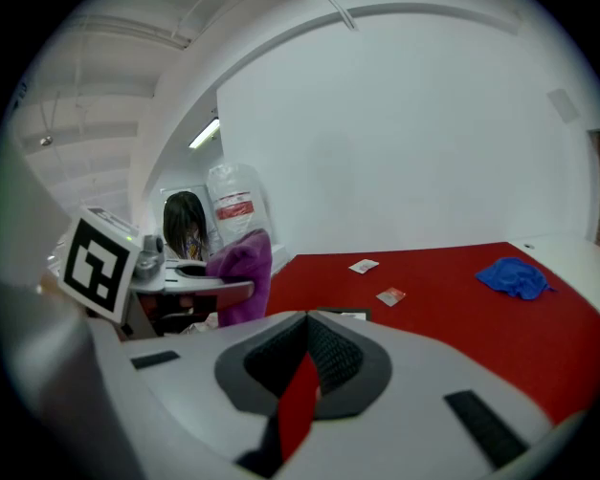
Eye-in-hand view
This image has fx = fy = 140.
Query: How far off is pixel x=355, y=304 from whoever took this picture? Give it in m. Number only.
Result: 0.388
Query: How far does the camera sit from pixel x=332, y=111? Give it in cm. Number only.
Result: 53.6
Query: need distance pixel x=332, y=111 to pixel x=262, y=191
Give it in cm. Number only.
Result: 57.0
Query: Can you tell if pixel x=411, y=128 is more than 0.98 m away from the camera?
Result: no
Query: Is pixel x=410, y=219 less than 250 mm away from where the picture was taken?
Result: no
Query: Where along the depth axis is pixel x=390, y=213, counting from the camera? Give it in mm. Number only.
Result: 587
